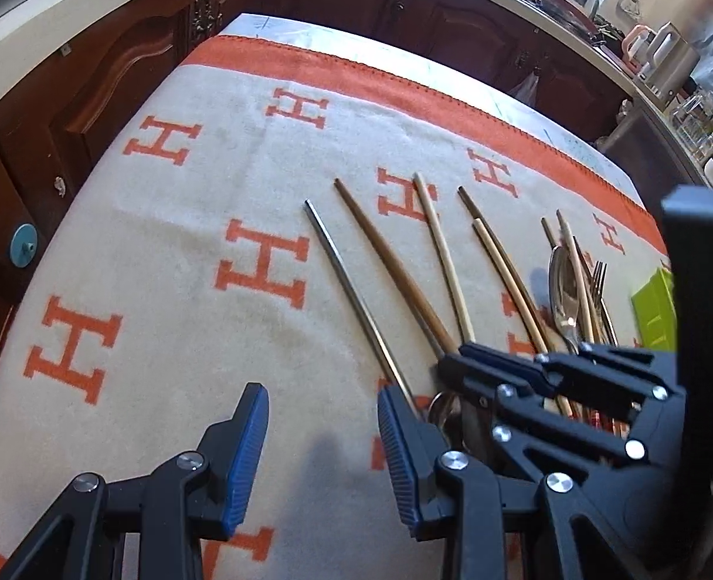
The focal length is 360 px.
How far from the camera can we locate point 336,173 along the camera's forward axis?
0.230 meters

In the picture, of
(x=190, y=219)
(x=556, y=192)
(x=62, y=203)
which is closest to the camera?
(x=190, y=219)

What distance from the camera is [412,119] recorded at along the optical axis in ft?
0.959

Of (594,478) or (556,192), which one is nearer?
(594,478)

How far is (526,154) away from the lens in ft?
1.110

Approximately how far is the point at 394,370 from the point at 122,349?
0.430 ft

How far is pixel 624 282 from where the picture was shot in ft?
0.979

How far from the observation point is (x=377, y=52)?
0.361 metres

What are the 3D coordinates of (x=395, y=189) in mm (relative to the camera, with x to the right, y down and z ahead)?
(27, -69, 240)

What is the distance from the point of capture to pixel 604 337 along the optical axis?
243 mm

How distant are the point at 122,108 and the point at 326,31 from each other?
0.258 m

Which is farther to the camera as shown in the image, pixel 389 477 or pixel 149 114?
pixel 149 114

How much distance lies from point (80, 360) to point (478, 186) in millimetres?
293

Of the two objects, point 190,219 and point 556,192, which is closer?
point 190,219

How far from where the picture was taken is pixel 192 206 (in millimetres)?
185

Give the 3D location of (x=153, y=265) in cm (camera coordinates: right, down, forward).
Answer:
(-10.2, -1.3, 16.2)

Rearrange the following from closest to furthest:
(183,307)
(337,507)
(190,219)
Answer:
1. (337,507)
2. (183,307)
3. (190,219)

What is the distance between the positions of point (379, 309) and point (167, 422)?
119mm

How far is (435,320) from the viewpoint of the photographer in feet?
0.638

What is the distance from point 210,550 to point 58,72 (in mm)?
332

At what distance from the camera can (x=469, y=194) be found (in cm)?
26.5

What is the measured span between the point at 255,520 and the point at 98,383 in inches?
3.63

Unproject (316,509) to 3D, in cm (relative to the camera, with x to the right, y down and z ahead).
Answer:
(-1.6, 9.5, 13.5)
